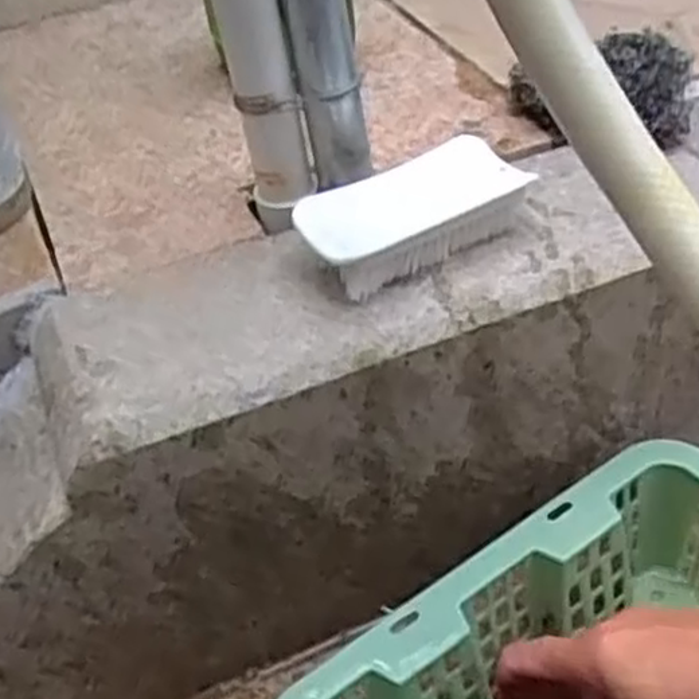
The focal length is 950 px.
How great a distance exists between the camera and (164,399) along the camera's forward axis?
43.1 cm

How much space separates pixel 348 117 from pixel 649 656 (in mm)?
307

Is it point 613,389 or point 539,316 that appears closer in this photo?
point 539,316

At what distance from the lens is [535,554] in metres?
0.494

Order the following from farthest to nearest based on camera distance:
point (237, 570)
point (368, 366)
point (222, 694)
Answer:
point (222, 694) > point (237, 570) > point (368, 366)

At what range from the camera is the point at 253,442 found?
0.446 metres

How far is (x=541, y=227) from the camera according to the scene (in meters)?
0.499

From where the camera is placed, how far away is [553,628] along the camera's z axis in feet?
1.694

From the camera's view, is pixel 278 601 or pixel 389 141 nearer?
pixel 278 601

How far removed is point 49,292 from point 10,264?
0.031 m

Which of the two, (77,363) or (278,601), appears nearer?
(77,363)

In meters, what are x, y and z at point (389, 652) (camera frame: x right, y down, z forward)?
(0.020, 0.146, 0.462)

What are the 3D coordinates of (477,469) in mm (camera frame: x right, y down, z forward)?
(71, 66, 523)

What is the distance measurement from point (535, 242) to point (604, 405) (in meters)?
0.107

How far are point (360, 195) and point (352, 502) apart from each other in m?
0.158

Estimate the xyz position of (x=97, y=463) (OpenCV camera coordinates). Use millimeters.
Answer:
(-108, 49, 419)

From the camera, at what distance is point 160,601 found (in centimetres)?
48.7

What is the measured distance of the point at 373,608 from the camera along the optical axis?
55.5 cm

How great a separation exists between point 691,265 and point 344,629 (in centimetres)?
38.3

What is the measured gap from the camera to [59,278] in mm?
507

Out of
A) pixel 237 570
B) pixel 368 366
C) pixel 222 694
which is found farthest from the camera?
pixel 222 694

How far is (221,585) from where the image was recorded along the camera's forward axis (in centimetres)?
49.7

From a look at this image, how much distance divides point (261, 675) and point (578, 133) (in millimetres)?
407
